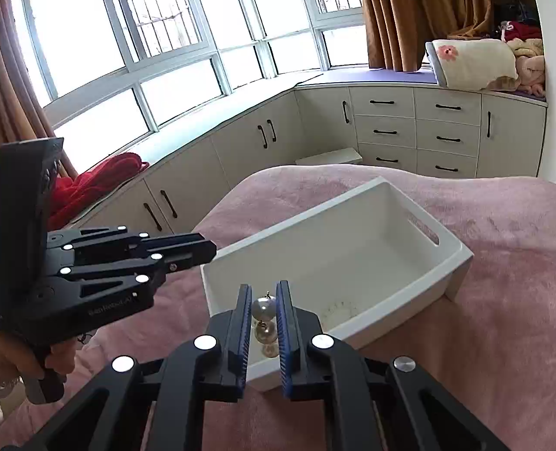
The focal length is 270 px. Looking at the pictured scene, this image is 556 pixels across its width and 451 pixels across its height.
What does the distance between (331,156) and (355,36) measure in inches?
39.53

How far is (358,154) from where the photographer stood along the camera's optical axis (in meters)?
1.38

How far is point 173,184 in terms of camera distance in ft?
3.18

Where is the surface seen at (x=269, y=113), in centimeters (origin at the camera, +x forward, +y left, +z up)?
(131.5, 4.0, 58.7)

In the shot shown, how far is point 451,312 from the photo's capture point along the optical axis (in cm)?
27.6

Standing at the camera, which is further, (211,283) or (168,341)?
(168,341)

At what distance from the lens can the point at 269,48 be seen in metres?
1.92

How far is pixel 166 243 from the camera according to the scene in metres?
0.19

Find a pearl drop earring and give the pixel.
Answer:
[264,316]

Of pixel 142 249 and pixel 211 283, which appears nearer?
pixel 142 249

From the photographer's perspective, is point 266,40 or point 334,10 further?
point 266,40

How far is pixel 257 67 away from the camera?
6.661ft

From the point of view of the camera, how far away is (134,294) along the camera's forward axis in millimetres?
122

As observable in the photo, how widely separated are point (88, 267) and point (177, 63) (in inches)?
69.28

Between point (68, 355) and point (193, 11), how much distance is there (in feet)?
6.85

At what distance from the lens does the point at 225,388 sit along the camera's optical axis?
0.06 meters

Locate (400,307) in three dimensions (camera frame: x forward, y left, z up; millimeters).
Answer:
(223, -115, -77)

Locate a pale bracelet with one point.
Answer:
(339,309)

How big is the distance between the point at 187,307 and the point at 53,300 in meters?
0.33
